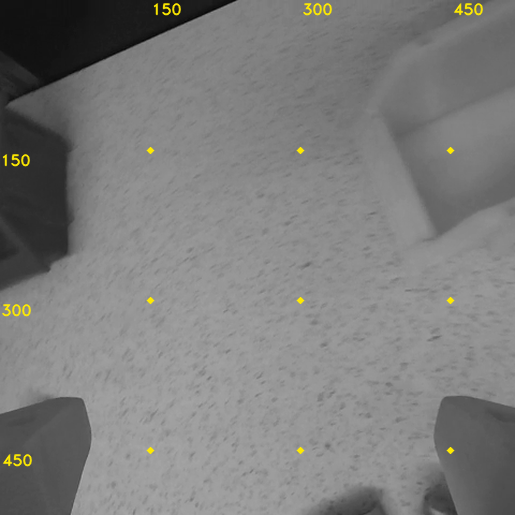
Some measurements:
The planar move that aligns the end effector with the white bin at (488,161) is 16cm to the right and 1cm up.
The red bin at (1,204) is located 37cm from the end effector's fingertips.
